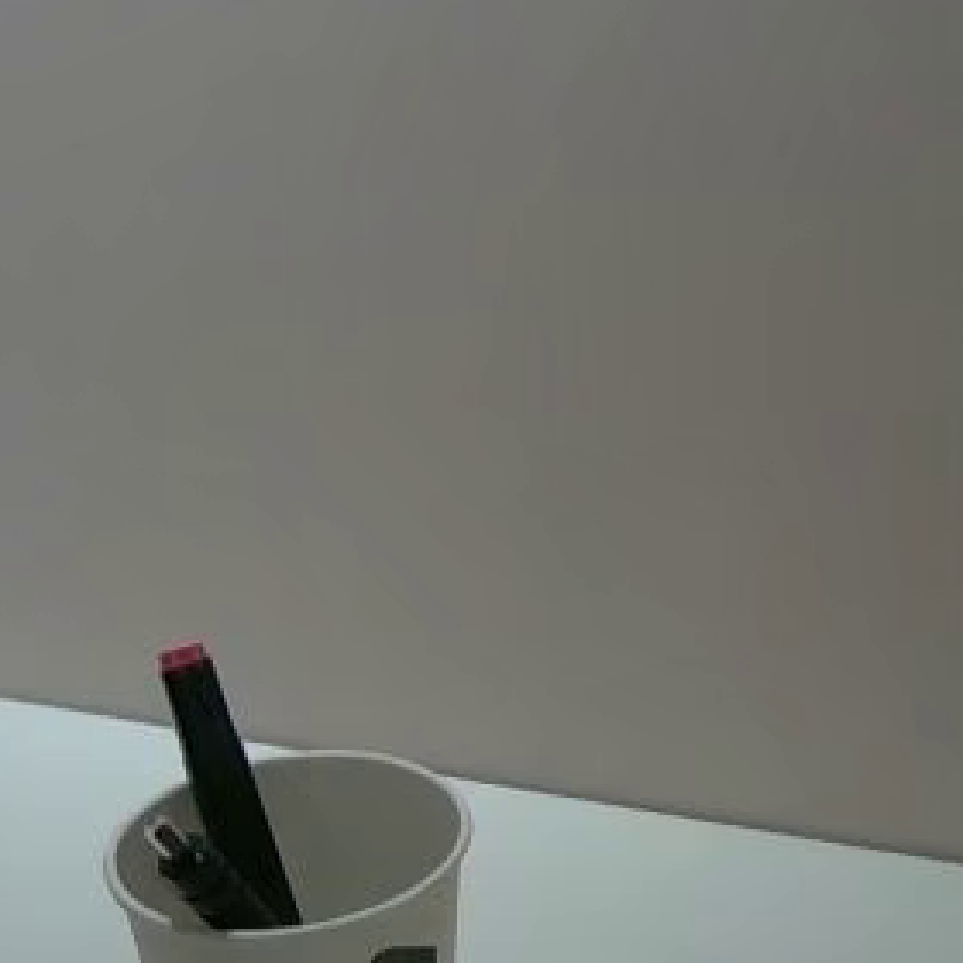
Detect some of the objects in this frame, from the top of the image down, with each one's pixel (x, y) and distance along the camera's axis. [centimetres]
black pen: [232, 813]; 35.6 cm
black marker: [201, 875]; 32.4 cm

